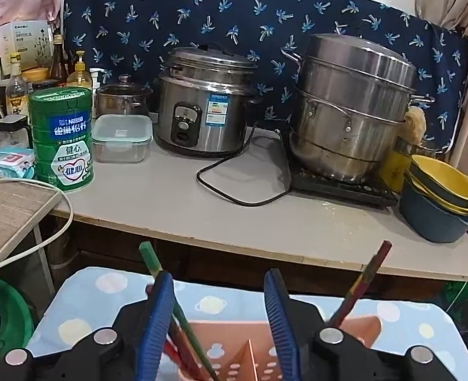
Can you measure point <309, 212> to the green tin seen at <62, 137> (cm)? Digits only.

51.4

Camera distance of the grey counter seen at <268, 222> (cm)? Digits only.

57.9

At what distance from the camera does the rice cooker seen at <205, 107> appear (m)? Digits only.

0.702

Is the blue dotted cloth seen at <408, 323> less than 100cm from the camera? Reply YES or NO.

YES.

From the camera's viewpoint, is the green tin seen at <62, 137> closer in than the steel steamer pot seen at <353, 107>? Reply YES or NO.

YES.

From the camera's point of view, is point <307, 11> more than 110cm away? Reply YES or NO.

NO.

